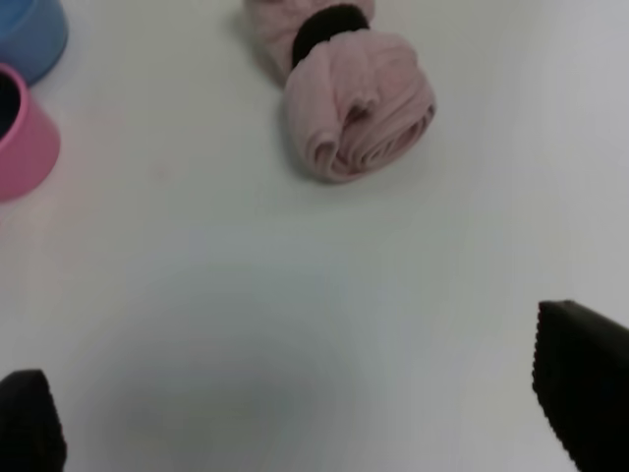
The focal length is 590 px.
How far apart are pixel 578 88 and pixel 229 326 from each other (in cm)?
28.7

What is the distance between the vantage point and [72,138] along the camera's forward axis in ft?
1.48

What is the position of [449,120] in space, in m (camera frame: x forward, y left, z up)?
(0.416, -0.096, 0.084)

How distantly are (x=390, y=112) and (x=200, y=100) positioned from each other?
0.17 m

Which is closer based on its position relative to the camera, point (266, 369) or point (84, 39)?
point (266, 369)

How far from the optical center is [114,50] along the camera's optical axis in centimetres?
48.5

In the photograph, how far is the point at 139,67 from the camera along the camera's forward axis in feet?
1.56

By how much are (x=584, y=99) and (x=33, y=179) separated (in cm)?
39.0

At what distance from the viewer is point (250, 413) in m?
0.35

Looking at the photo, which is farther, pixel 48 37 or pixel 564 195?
pixel 48 37

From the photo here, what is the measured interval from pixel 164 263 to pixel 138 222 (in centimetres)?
3.9

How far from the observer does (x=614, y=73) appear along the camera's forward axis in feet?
1.36

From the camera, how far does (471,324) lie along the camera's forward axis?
35.2 cm

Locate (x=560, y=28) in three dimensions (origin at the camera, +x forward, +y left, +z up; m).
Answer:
(0.436, -0.181, 0.155)

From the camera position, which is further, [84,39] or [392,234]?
[84,39]

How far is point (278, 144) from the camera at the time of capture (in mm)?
426

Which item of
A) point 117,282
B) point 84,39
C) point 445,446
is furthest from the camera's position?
point 84,39

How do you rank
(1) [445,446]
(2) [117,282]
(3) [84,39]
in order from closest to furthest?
(1) [445,446], (2) [117,282], (3) [84,39]

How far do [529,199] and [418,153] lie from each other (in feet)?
0.26

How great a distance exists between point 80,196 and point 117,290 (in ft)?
0.27

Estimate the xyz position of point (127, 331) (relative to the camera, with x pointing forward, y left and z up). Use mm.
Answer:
(380, 118, -59)

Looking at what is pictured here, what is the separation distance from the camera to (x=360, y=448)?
33.1 centimetres

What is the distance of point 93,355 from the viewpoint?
0.38 m
